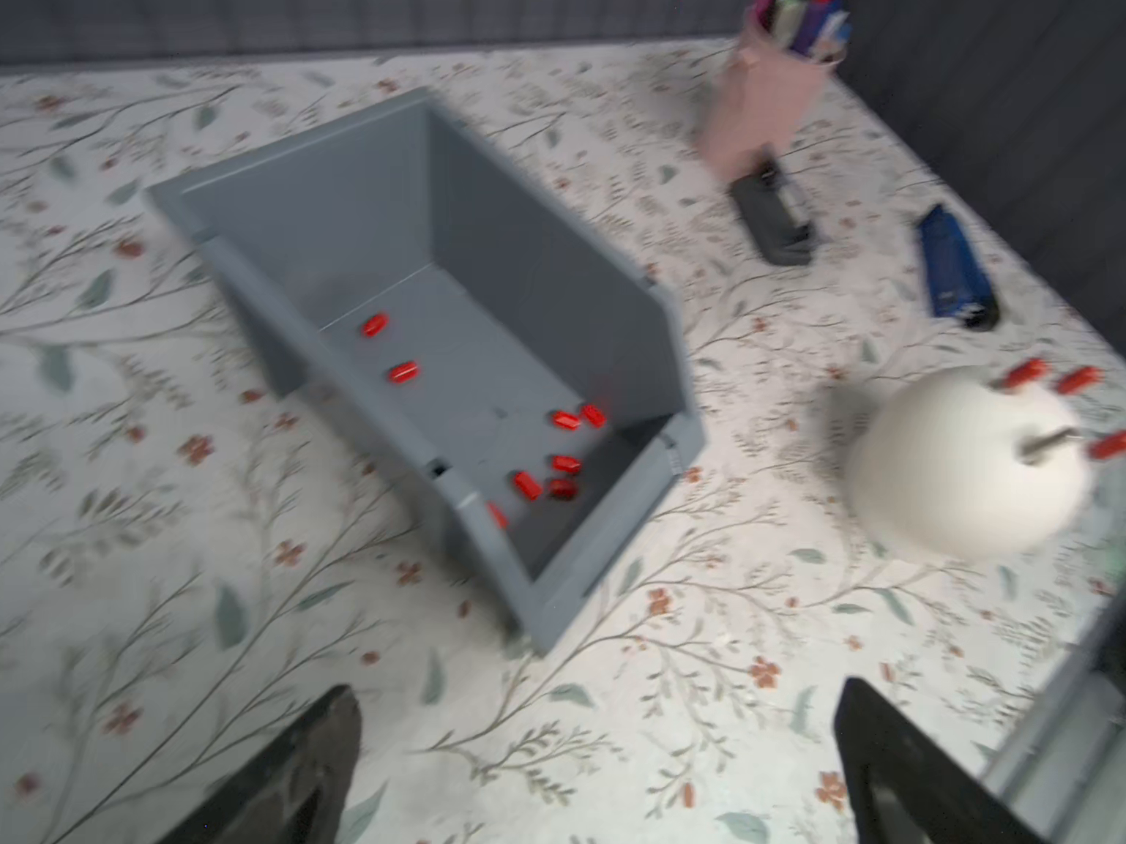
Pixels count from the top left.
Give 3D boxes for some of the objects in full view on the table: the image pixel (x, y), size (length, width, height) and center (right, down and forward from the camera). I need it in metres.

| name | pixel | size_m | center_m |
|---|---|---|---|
| gray plastic bin | [521, 385] | [0.240, 0.159, 0.118] | [-0.050, -0.026, 0.276] |

